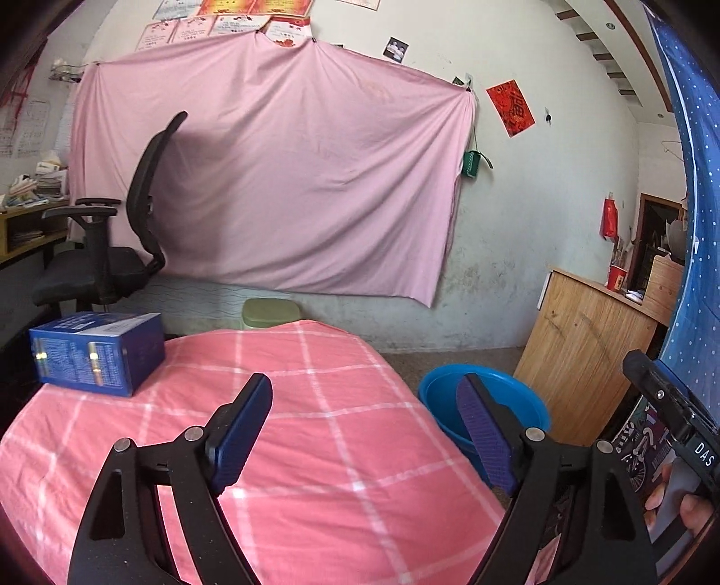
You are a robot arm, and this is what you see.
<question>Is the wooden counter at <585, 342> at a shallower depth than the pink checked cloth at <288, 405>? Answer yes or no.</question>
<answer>no</answer>
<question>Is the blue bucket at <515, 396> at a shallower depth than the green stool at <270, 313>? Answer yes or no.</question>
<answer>yes</answer>
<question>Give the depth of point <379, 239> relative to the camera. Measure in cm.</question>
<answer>116.8 cm</answer>
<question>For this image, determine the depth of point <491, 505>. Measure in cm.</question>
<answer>18.9 cm</answer>
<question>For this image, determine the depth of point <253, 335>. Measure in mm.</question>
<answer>423 mm</answer>
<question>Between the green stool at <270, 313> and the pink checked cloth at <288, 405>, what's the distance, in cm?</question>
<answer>75.6 cm</answer>
